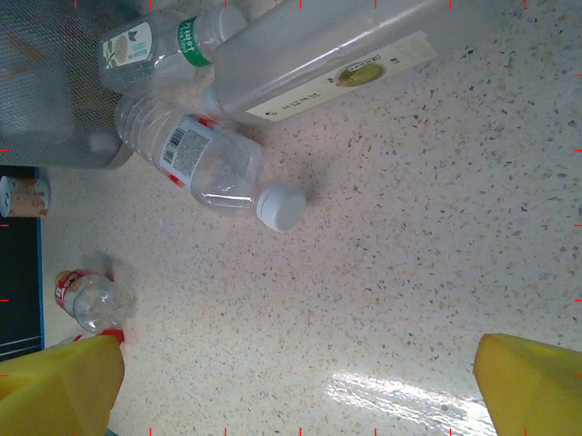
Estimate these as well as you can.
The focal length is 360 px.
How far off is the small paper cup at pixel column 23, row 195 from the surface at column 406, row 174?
Roughly 67.8 centimetres.

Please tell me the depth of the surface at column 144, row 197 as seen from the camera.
Roughly 42.9 centimetres from the viewpoint.

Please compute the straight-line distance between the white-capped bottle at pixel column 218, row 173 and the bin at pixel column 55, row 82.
I'd say 21.6 centimetres.

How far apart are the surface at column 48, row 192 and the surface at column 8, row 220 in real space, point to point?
About 14.7 centimetres.

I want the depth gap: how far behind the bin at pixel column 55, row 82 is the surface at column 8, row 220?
Just about 38.1 centimetres.

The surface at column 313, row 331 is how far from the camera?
The camera is 26.7 centimetres from the surface at column 313, row 331.

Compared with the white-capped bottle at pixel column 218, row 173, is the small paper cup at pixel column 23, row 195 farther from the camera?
yes

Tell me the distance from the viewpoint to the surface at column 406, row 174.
Maybe 22.0 centimetres.

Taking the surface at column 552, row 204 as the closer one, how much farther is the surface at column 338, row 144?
The gap is 7.9 centimetres.

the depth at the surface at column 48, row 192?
I'd estimate 65.4 centimetres.

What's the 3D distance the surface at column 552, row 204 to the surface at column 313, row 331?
My estimate is 17.2 centimetres.

